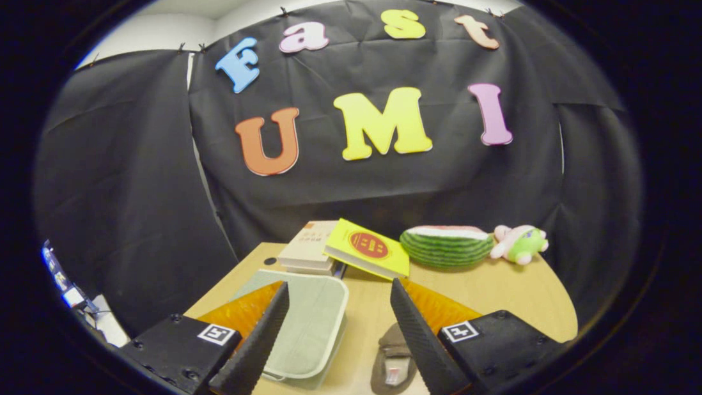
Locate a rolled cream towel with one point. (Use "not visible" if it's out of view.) not visible
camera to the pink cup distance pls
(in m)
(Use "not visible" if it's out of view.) not visible
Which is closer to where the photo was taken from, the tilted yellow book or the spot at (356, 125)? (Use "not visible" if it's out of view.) the tilted yellow book
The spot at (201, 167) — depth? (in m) 0.857 metres
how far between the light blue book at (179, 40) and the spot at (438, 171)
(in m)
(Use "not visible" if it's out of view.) not visible
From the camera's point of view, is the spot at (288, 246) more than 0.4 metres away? yes
